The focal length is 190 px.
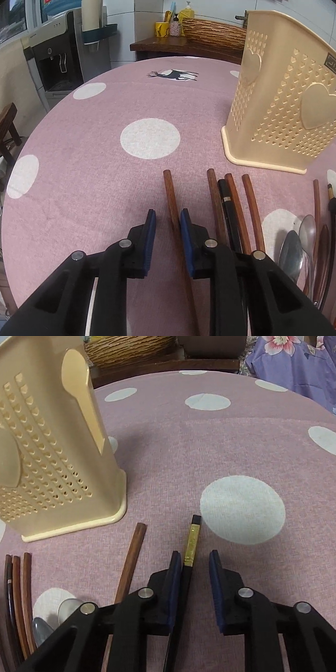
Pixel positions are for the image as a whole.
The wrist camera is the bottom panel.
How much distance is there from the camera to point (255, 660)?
0.126 ft

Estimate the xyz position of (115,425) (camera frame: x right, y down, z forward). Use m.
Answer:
(-0.081, -0.118, 0.265)

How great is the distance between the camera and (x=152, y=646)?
9.9cm

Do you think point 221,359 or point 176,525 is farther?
point 221,359

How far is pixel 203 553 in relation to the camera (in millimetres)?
132

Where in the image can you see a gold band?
[190,547]

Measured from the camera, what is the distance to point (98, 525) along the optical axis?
16.0 centimetres

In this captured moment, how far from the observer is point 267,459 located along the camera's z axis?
0.175 metres

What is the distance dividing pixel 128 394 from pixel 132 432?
161 millimetres

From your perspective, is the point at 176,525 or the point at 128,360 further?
the point at 128,360

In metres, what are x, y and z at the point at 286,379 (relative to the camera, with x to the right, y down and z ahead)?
(0.361, -0.406, 0.428)

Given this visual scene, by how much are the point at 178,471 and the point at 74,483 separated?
0.098 meters

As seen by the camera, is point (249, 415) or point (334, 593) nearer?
point (334, 593)

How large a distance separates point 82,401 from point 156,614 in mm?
130

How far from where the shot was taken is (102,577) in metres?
0.134

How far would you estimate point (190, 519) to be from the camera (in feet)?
0.491

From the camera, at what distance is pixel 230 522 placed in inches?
5.58
